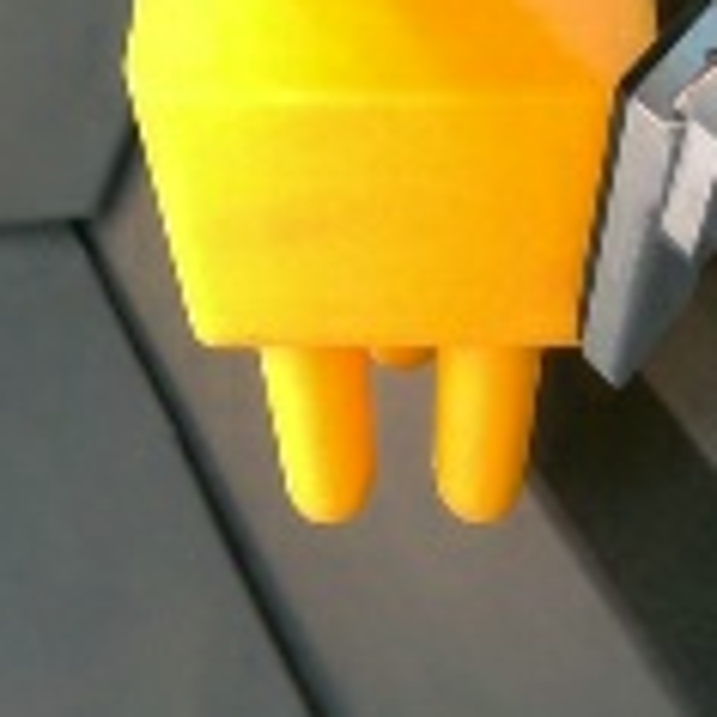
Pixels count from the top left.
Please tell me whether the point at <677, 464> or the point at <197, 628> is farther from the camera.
Looking at the point at <677, 464> and the point at <197, 628>, the one further back is the point at <197, 628>.
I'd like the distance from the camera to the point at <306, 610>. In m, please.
The distance between the camera and the point at <306, 610> comes out to 0.348m.
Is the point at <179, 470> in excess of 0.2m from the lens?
yes
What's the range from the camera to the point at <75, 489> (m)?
The photo places the point at <75, 489> at a depth of 0.382m.
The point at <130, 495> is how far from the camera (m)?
In this image, the depth of the point at <130, 495> is roughly 0.378m.
